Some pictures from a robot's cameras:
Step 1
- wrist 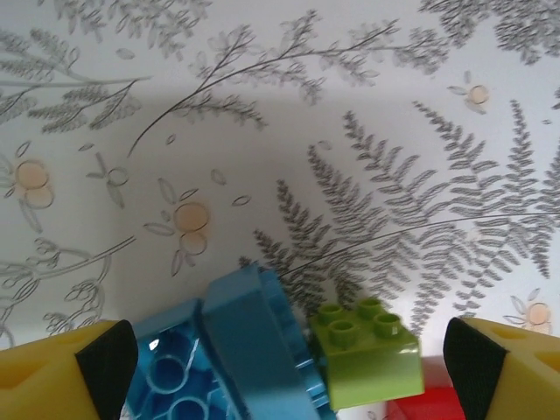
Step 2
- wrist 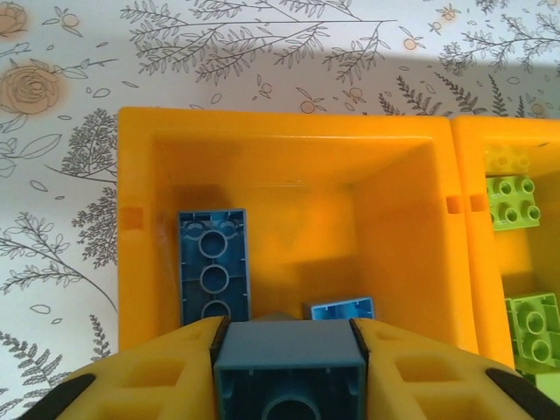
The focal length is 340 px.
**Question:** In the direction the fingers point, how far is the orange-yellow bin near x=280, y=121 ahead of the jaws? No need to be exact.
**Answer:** about 48 mm

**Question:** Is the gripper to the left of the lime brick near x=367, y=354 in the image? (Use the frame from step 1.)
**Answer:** yes

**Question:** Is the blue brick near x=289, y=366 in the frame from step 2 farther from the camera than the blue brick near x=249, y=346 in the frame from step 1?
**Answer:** no

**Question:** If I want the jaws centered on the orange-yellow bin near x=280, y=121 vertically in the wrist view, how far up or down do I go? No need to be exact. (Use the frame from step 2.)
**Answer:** up 48 mm

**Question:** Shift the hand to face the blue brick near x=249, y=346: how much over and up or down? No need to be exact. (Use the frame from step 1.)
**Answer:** left 12 mm; down 10 mm

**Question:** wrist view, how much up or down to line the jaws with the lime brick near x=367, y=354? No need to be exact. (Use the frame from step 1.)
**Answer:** down 21 mm

